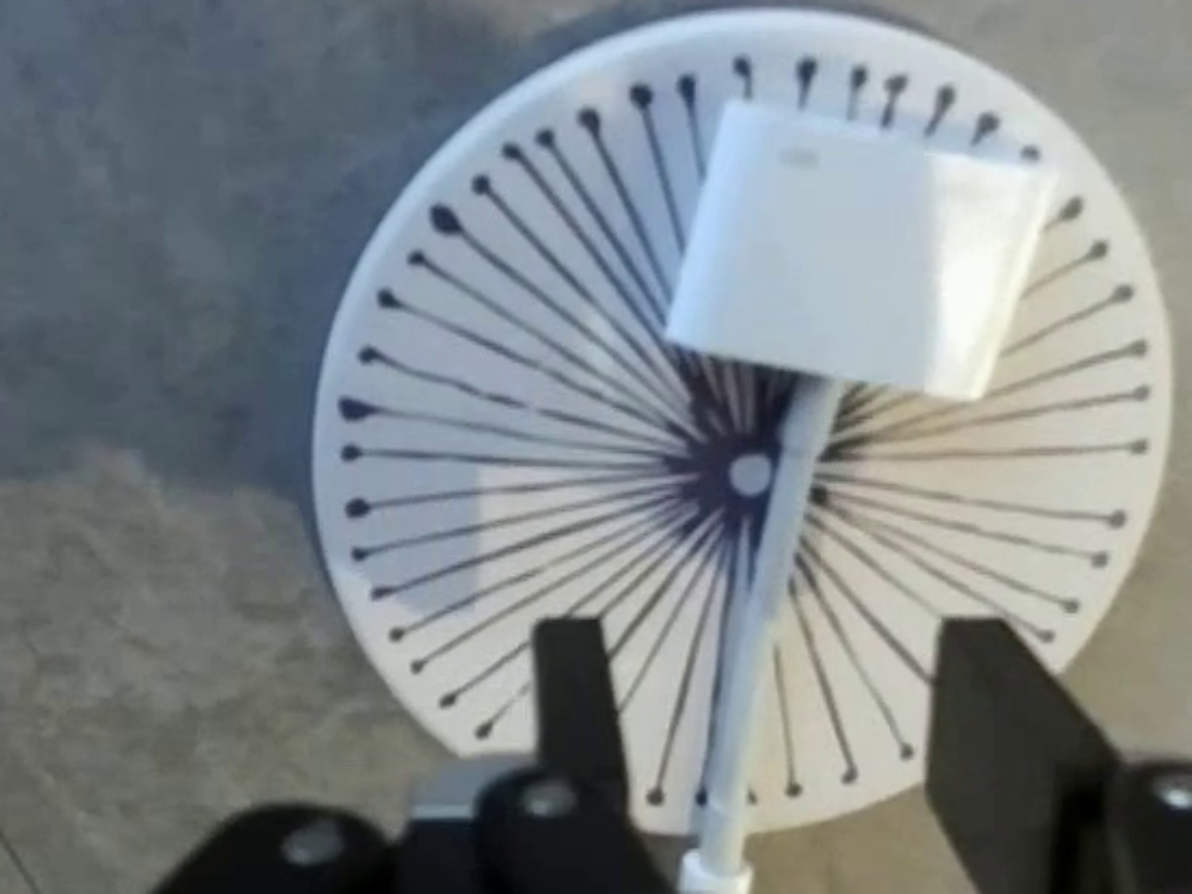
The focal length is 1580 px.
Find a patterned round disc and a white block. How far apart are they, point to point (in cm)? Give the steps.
Patterned round disc: pixel (536, 445), depth ~ 18.5 cm
White block: pixel (864, 236), depth ~ 17.1 cm
Gap in the image plane ~ 4.1 cm
Depth gap = 18.5 - 17.1 = 1.4 cm
Distance = sqrt(gap in the image plane**2 + depth gap**2) = sqrt(4.1**2 + 1.4**2) = 4.3 cm
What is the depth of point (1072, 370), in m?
0.184
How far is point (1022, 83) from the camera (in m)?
0.180
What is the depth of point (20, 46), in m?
0.172
